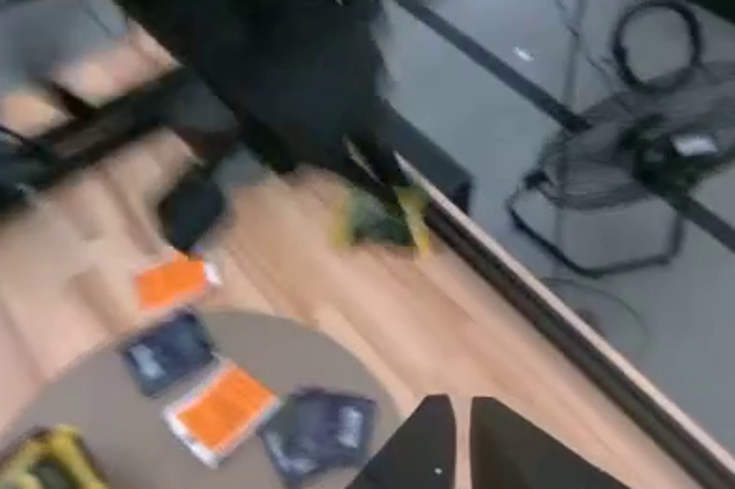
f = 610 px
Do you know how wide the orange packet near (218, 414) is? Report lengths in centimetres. 7.9
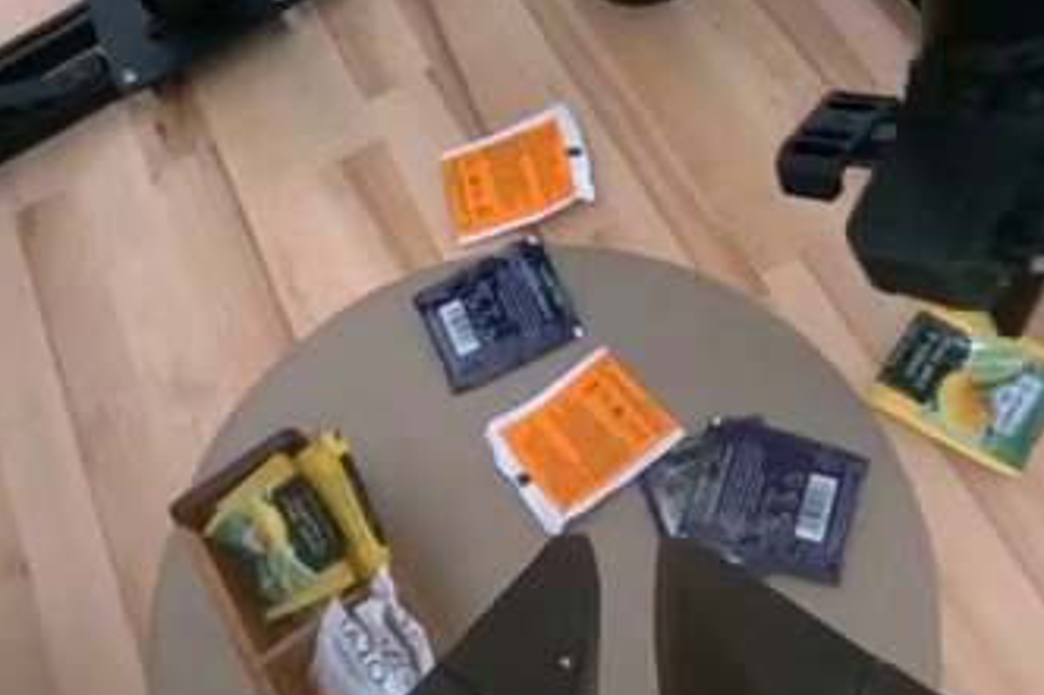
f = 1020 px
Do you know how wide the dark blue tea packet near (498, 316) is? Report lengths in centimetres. 7.4
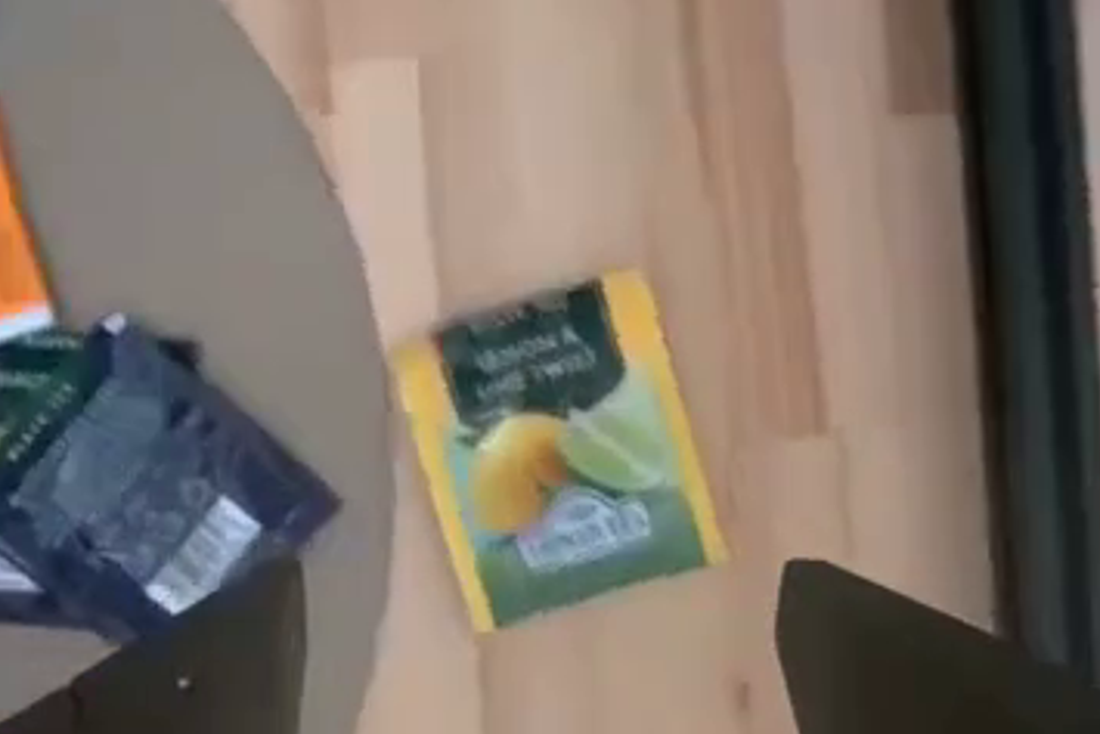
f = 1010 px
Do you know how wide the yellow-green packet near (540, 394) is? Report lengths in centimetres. 6.4
